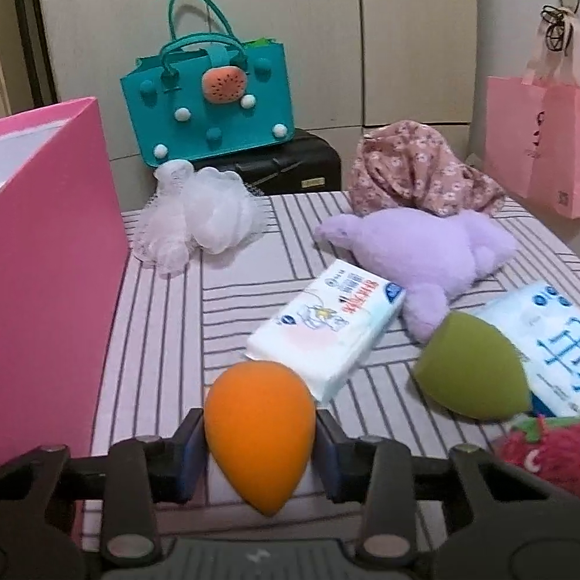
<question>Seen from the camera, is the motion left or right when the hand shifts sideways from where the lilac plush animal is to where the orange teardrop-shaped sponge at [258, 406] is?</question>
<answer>Left</answer>
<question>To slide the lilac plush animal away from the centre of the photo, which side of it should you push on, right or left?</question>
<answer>Left</answer>
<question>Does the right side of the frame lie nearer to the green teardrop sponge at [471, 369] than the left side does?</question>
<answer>Yes</answer>
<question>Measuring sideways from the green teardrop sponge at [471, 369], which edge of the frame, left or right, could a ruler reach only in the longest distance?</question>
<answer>Left</answer>
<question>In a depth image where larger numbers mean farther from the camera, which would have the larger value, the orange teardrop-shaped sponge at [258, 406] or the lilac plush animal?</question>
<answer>The lilac plush animal</answer>
